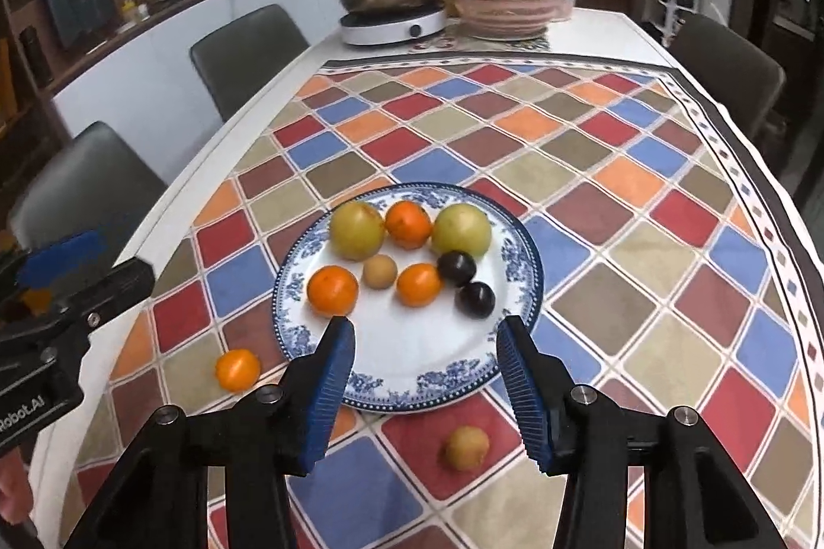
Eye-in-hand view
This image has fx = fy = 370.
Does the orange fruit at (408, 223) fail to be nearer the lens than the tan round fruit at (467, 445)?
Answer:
Yes.
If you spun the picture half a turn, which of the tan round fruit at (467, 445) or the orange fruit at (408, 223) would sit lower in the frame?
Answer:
The orange fruit.
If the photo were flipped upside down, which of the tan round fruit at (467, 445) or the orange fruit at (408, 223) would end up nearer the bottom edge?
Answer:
The orange fruit.
